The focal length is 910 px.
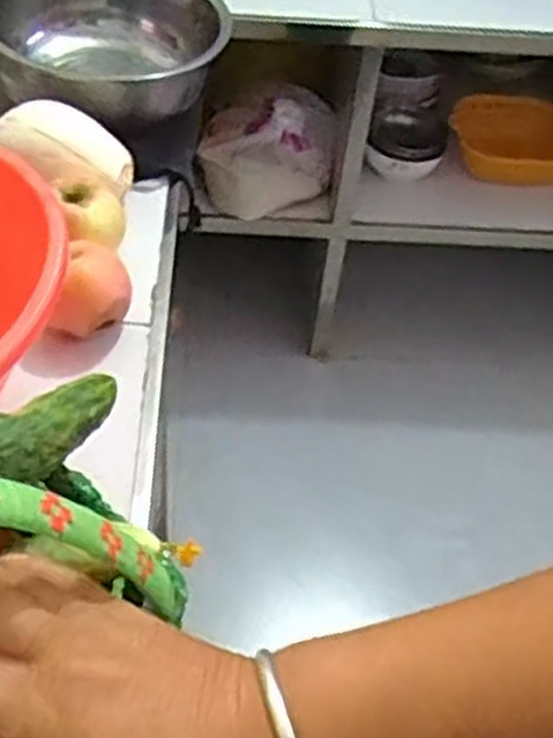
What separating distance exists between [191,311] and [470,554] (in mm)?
646

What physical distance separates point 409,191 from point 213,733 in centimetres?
136.4

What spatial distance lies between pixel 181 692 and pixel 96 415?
0.590 ft

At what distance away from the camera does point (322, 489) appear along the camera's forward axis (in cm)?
157.2

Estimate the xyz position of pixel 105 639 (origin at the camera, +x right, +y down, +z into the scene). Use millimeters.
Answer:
(-62, 96, 342)

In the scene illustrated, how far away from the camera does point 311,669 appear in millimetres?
350

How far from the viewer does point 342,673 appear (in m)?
0.347

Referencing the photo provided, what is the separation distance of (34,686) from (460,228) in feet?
4.542

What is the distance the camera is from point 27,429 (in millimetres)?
441

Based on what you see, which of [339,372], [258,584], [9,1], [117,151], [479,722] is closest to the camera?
[479,722]

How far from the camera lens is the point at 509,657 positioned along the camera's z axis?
1.097ft

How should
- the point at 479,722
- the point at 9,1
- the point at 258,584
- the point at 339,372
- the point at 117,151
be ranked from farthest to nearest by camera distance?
the point at 339,372 > the point at 258,584 > the point at 9,1 > the point at 117,151 > the point at 479,722

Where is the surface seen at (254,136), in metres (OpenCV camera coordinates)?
(-0.037, -0.387, 1.479)

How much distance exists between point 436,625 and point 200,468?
3.875ft

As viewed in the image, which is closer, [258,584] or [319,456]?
[258,584]

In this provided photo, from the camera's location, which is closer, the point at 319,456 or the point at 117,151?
the point at 117,151

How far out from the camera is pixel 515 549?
5.328 ft

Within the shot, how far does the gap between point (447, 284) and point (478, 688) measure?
1.397 m

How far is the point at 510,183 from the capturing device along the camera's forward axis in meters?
1.628

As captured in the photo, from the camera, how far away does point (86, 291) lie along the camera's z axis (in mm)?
763

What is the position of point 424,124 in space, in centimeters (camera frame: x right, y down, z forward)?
(26.8, -44.5, 161.7)

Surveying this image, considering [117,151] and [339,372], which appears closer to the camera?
[117,151]

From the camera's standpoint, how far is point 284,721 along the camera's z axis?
33.5 centimetres
